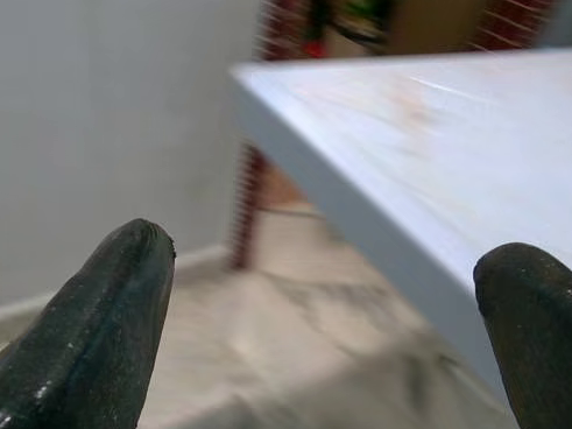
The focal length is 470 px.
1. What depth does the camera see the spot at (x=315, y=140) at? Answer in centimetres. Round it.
33 cm
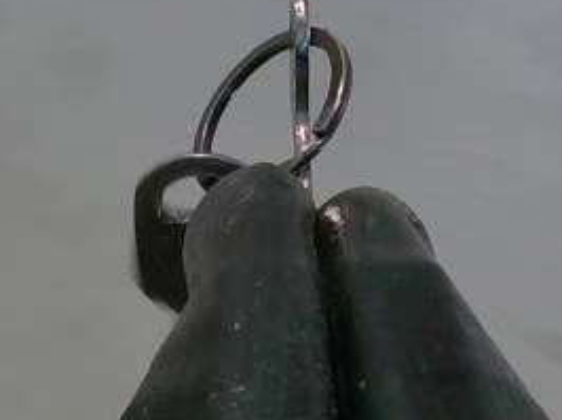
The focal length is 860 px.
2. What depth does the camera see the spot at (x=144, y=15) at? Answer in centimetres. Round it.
45 cm
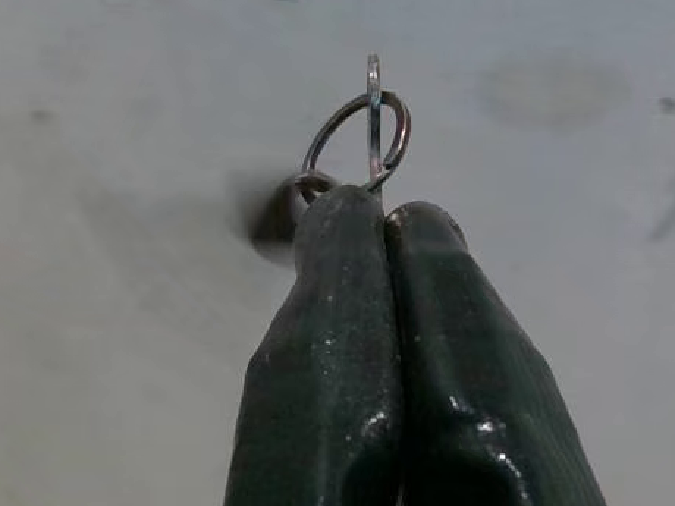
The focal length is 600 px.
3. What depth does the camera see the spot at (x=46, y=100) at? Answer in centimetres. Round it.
48 cm
